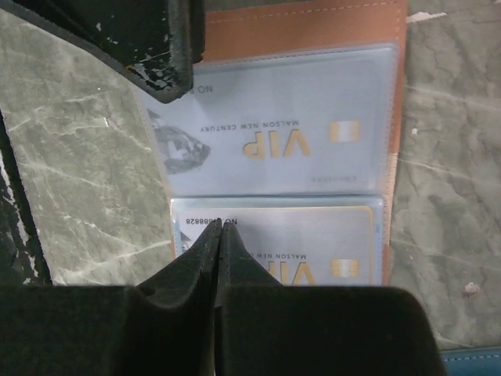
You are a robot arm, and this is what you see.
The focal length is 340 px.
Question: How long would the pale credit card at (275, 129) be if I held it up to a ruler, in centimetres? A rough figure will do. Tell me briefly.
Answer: That's around 10 cm.

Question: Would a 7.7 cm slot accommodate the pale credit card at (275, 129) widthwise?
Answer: Yes

